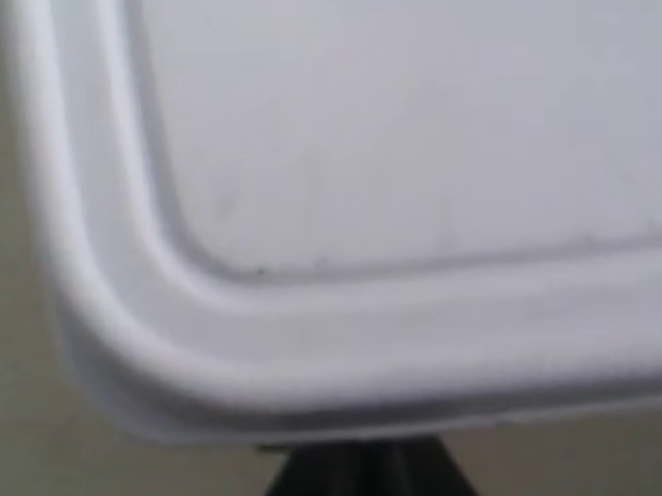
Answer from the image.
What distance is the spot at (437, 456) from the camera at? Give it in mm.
Around 101 mm.
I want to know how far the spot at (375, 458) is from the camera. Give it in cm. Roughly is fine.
Around 10 cm.
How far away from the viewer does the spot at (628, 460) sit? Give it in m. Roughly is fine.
Around 0.16 m.
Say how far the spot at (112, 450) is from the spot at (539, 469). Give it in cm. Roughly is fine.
Around 7 cm.
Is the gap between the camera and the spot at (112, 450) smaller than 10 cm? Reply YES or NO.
NO.
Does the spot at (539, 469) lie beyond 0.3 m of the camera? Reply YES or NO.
NO.
